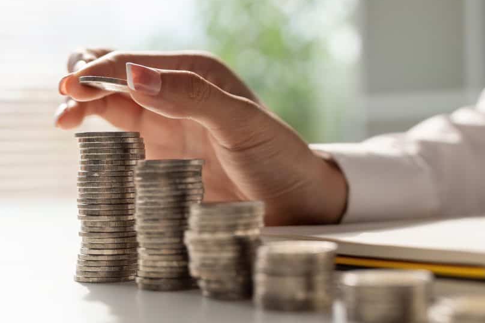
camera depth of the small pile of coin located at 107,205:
0.394 m
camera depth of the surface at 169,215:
0.372 m
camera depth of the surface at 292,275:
0.340 m
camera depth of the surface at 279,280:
0.341 m
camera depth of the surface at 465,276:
0.337 m
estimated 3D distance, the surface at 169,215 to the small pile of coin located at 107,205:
0.032 m
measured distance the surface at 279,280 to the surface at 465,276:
0.052 m
